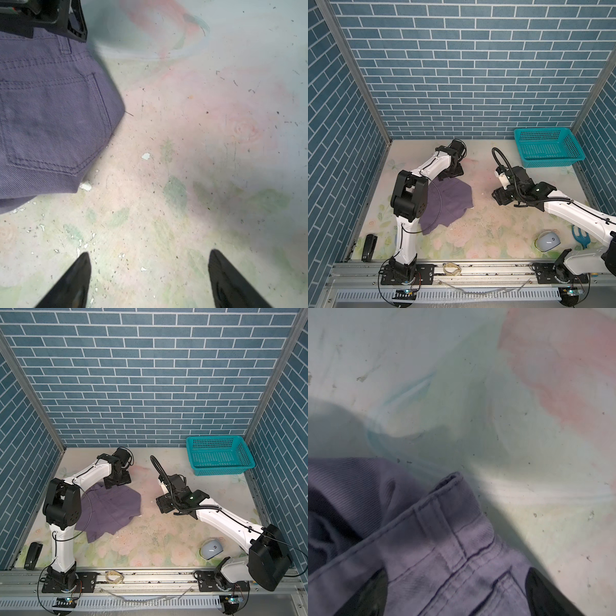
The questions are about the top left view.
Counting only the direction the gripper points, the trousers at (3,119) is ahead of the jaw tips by 12.1cm.
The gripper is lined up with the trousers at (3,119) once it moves 14.9cm to the left and 4.0cm up.
